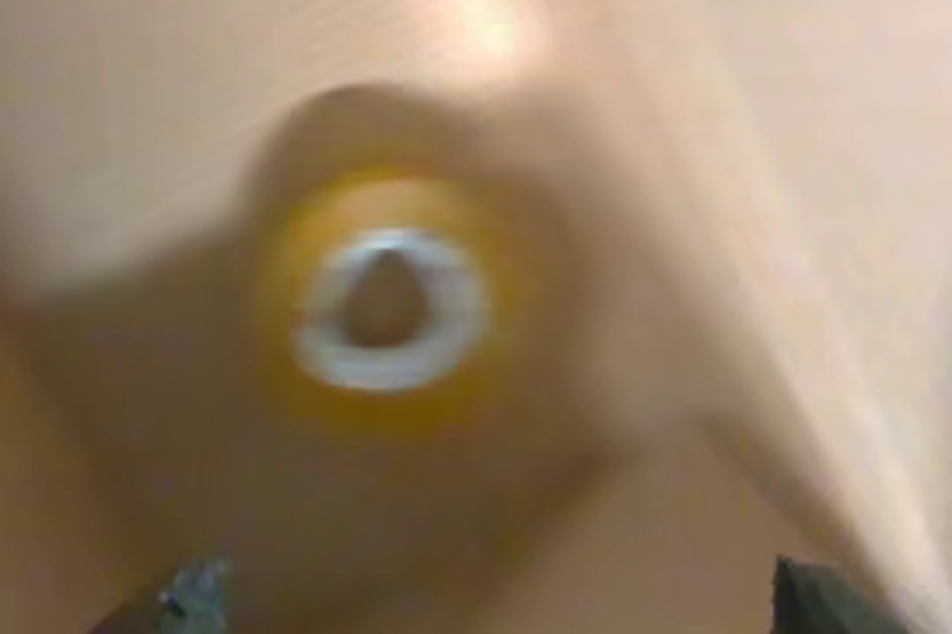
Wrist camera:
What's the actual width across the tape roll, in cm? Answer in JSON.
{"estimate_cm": 5.5}
